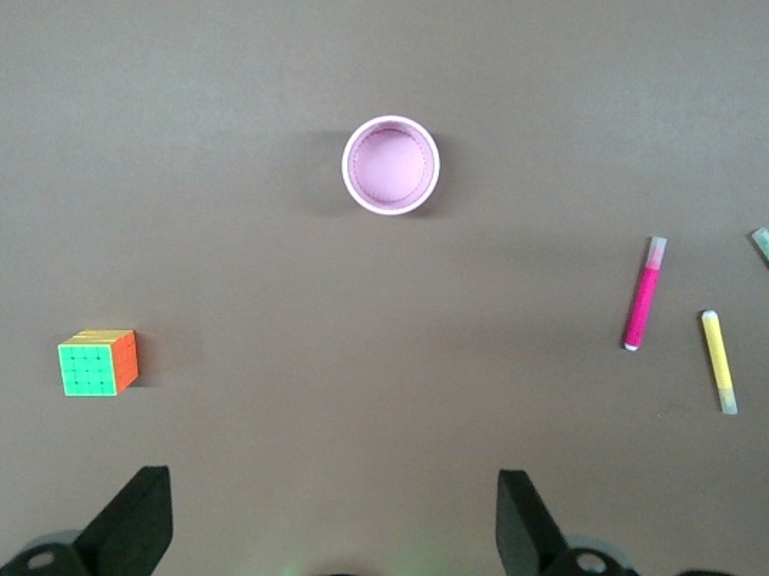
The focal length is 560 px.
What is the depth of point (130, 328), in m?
0.650
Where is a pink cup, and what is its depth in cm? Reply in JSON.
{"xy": [390, 160], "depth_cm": 59.4}
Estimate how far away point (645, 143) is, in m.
0.590
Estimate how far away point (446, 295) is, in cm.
63.3
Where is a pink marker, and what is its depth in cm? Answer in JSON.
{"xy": [658, 245], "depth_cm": 61.1}
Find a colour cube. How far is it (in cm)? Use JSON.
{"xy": [99, 366], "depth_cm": 60.0}
